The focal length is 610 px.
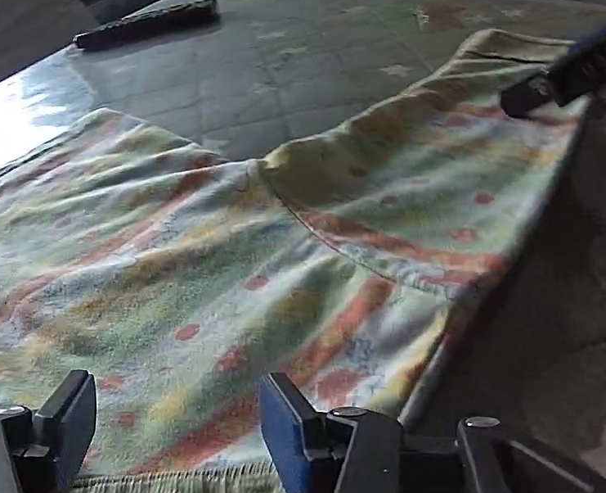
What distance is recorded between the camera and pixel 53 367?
8.46 inches

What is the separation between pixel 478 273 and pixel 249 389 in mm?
94

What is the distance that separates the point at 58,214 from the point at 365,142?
172 mm

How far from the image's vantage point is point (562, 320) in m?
0.21

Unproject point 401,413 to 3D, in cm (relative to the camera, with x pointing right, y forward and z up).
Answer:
(3.1, 17.8, -5.0)

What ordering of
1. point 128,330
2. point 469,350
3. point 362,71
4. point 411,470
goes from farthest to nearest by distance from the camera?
point 362,71 → point 128,330 → point 469,350 → point 411,470

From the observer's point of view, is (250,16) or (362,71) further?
(250,16)

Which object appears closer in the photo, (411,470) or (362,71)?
(411,470)

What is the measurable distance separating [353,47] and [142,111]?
0.17 meters

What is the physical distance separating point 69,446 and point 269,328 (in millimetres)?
115

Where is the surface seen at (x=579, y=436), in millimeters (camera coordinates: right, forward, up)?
(87, 167, -57)

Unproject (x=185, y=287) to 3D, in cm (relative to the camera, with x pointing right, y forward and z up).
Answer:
(-4.7, 24.2, -1.6)

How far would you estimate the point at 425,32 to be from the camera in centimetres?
47.0

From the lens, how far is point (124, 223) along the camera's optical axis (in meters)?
0.30

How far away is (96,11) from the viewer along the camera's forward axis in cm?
195.8

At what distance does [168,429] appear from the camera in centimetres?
18.2

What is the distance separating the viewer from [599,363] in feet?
0.61

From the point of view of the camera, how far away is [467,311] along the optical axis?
207 mm

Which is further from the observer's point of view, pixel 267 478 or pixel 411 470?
pixel 267 478

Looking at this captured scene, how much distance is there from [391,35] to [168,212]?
27.9cm

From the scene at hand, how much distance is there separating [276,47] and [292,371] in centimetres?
36.5

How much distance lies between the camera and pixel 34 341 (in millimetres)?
229

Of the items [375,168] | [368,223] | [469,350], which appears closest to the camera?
[469,350]
